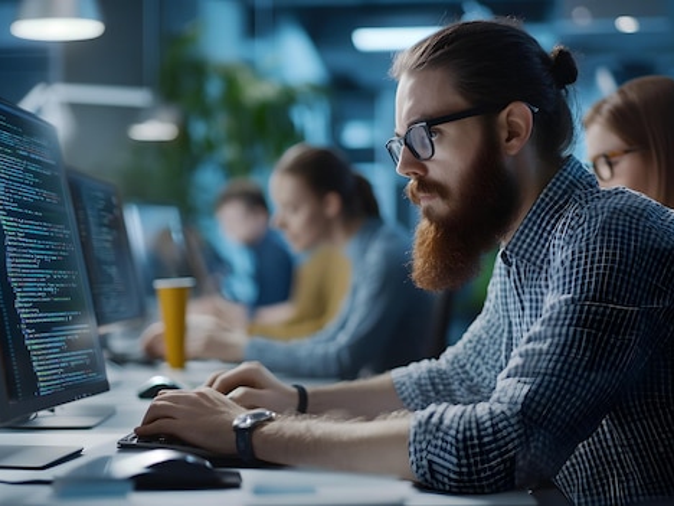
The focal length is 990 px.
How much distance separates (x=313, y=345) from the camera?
277 centimetres

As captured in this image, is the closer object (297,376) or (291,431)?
(291,431)

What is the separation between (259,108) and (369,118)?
68cm

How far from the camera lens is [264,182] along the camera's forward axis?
231 inches

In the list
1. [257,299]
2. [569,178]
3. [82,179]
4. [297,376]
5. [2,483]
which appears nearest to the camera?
[2,483]

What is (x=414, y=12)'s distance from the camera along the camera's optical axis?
20.1 ft

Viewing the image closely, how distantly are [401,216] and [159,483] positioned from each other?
486 cm

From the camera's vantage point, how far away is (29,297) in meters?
1.30

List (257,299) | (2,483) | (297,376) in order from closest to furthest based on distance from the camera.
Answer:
(2,483) < (297,376) < (257,299)

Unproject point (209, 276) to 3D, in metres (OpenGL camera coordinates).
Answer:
(-0.56, -0.10, -4.37)

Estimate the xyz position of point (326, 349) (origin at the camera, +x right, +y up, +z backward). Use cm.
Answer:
(-3, -27, -275)

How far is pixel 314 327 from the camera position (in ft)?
12.6

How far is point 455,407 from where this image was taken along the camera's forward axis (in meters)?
1.15

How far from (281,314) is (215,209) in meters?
1.09

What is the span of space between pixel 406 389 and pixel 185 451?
0.59 metres

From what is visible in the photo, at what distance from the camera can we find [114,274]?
2.35 m

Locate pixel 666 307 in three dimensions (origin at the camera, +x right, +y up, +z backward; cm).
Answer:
(39, -7, -119)

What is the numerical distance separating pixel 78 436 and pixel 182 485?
47 cm

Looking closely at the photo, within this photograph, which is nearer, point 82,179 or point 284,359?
point 82,179

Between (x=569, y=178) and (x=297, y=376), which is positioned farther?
(x=297, y=376)

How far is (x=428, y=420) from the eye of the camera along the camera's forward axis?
1.14 metres

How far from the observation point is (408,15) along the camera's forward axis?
6125 mm

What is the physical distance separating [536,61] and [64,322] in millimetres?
792
